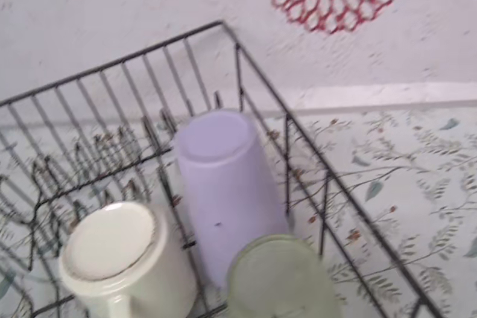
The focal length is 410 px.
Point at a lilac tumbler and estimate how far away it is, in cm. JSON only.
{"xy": [232, 201], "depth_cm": 28.9}
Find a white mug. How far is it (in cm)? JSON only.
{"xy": [123, 265], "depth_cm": 28.7}
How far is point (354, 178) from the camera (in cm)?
45.6
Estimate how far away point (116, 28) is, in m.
0.528
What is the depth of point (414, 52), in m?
0.514
